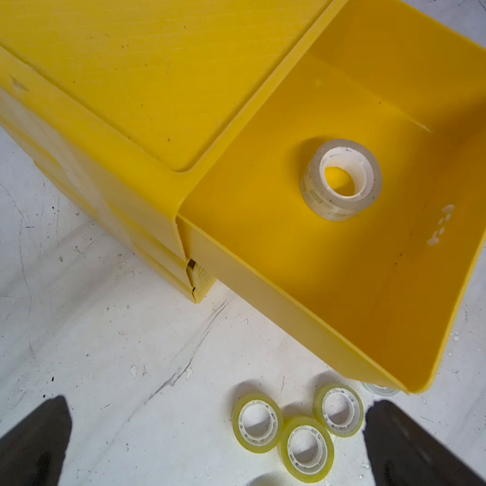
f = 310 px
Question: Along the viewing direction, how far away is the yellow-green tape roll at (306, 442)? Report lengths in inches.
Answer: The depth is 11.5 inches.

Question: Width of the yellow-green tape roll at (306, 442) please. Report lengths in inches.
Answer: Looks like 1.9 inches.

